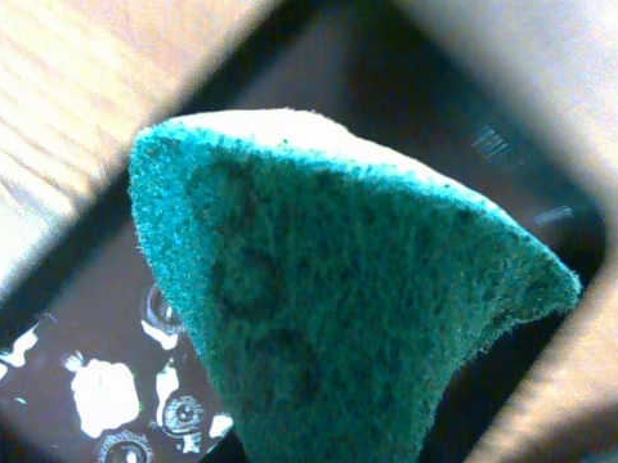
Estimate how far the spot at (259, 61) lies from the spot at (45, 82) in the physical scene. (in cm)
Roughly 9.5 centimeters.
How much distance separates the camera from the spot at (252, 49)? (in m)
Roughly 0.199 meters.
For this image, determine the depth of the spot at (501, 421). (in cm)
Roughly 21.9 centimeters.
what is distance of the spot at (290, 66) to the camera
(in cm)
Roughly 20.2 centimeters.
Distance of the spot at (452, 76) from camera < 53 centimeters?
Yes.
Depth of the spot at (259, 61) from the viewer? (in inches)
Roughly 7.9 inches.
